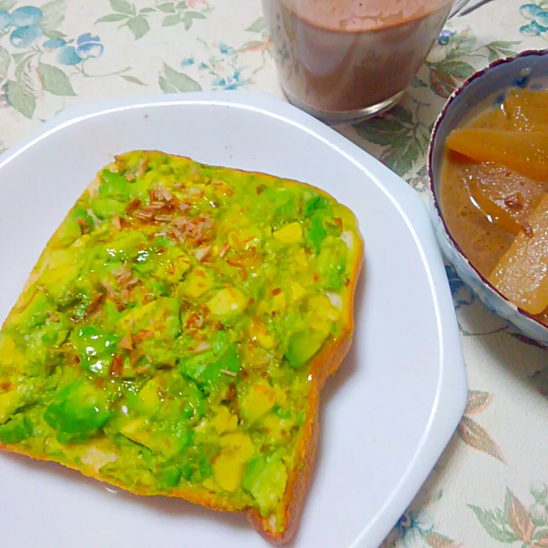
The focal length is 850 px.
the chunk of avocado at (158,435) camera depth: 29 centimeters.
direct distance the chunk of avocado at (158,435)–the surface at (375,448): 8 centimeters.
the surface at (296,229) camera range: 32 centimeters.
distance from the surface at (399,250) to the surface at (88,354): 13 centimeters.
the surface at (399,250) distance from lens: 34 centimeters.
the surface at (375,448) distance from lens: 32 centimeters.
